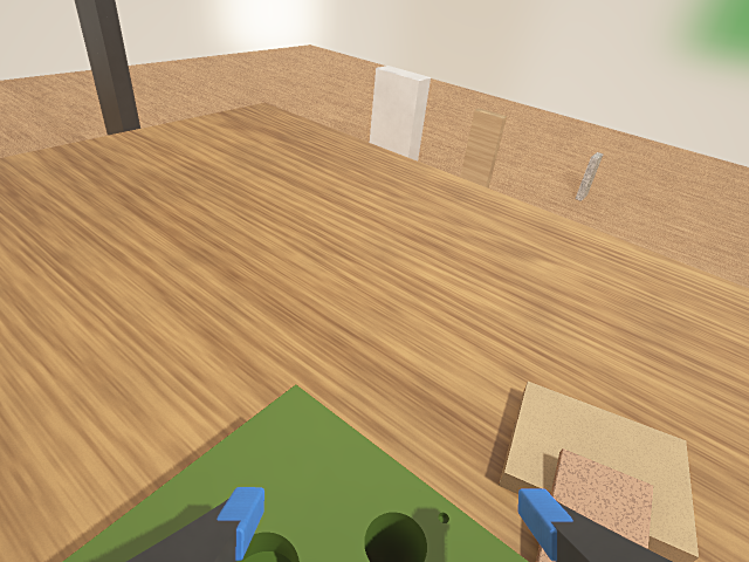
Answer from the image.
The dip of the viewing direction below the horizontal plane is 36 deg.
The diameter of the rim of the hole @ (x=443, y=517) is 5 millimeters.
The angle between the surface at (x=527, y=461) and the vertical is 90 deg.
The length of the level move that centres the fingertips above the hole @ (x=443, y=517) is 31 millimeters.
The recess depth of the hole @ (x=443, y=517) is 3 millimeters.
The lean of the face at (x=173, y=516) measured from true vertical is 90 deg.
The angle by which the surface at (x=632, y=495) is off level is 15 deg.
